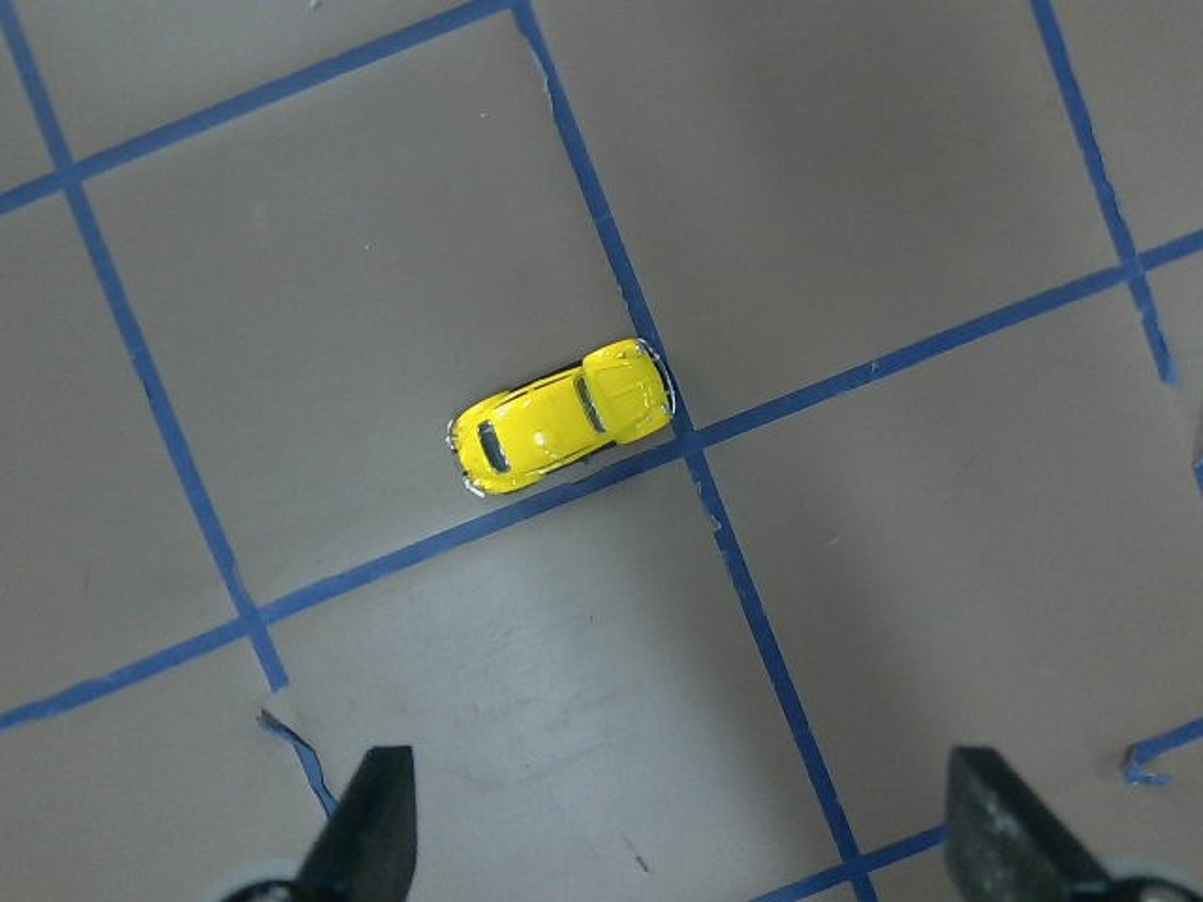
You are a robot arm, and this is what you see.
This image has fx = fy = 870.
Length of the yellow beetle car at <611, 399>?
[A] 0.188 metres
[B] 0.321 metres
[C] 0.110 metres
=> [C]
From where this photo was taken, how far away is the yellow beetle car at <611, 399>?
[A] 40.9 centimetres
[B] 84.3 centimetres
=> [A]
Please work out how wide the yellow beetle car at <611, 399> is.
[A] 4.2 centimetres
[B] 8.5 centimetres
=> [A]
